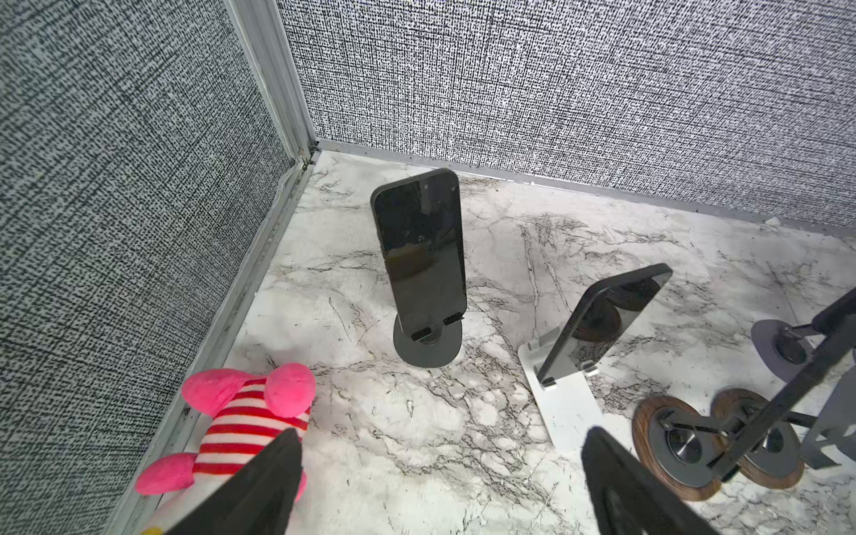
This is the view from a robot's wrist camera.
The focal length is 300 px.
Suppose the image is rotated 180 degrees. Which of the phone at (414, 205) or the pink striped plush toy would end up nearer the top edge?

the pink striped plush toy

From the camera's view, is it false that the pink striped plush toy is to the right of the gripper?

yes

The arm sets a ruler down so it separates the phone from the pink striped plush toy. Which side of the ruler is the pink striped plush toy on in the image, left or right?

left

